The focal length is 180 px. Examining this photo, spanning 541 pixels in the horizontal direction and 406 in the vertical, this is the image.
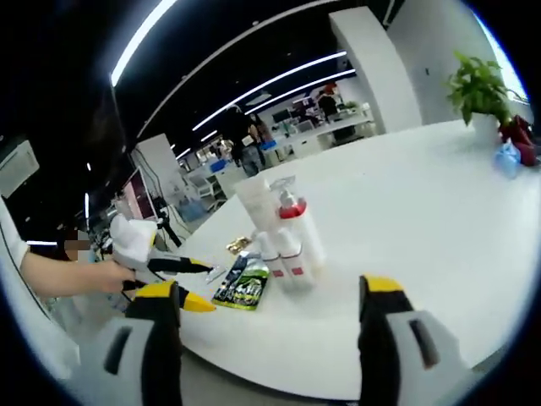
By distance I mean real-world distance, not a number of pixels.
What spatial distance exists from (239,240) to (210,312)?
9.71 inches

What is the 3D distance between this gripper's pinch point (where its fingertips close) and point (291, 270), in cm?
11.9

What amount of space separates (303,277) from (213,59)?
3.494 m

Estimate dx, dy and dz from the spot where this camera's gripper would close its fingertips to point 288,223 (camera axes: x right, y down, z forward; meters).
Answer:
(0.016, -0.025, 0.115)

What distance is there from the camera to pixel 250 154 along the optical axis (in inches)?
97.26

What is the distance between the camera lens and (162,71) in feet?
6.272

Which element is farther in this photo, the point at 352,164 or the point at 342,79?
the point at 342,79

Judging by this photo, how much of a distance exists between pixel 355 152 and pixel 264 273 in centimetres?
75.5

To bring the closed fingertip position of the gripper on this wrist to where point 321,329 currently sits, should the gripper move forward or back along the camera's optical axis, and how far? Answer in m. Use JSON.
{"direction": "forward", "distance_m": 0.054}

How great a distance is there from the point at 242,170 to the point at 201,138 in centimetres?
314.1

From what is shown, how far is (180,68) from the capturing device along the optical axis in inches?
82.42

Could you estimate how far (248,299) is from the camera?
0.283m

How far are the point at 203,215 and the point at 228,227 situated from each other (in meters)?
3.218

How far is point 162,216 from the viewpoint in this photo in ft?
2.243

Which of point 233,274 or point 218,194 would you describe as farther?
point 218,194

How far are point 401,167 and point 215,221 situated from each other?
768 millimetres

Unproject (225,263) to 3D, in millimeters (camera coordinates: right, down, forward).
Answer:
(-112, 158, 428)

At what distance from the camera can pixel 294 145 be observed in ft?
7.779

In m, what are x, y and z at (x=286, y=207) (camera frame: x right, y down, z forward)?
(0.024, 0.008, 0.251)

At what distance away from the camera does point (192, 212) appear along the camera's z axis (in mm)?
3570

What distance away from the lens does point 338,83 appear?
4187 mm

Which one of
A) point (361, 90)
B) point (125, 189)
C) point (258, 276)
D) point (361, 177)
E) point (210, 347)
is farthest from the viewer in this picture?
point (361, 90)

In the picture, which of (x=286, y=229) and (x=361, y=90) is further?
(x=361, y=90)

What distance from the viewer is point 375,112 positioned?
6.765 feet

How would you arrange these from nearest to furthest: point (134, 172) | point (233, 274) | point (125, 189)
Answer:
point (233, 274) < point (134, 172) < point (125, 189)

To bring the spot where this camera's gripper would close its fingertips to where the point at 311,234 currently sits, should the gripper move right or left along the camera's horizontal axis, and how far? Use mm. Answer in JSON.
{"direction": "right", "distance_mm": 52}

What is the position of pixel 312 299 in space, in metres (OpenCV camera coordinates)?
(0.066, 0.147, 0.235)
